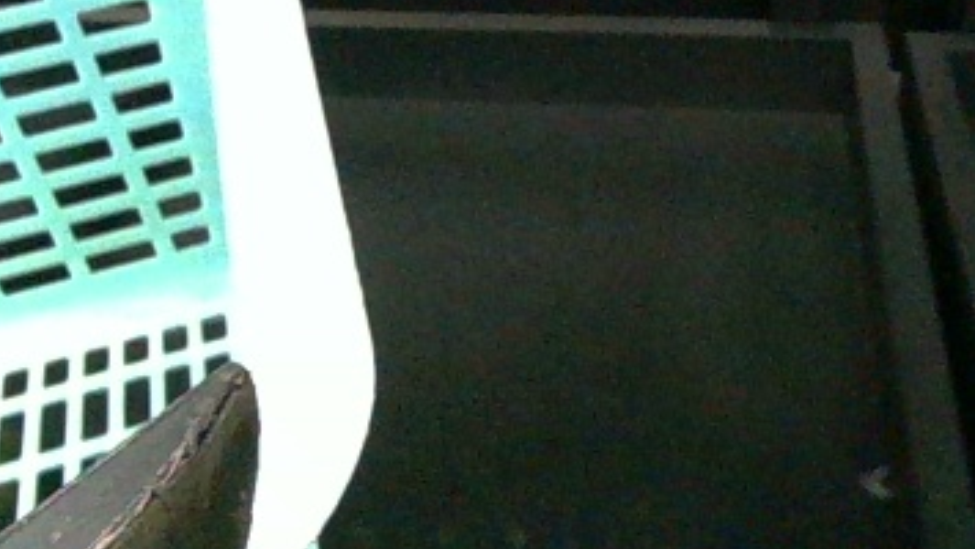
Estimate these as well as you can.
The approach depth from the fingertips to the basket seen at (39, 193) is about 236 millimeters.
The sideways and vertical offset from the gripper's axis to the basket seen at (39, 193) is 203 millimeters to the left and 122 millimeters down.
